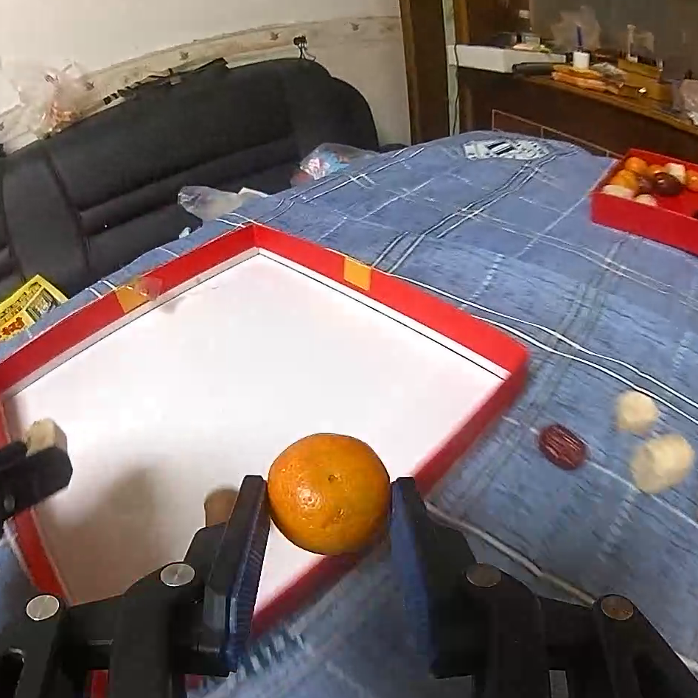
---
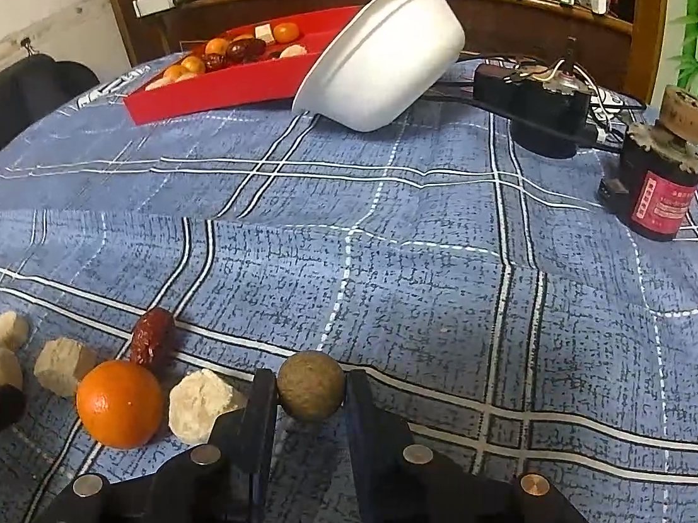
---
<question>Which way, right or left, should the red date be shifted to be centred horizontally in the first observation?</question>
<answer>left</answer>
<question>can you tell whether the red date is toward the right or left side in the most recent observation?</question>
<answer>left</answer>
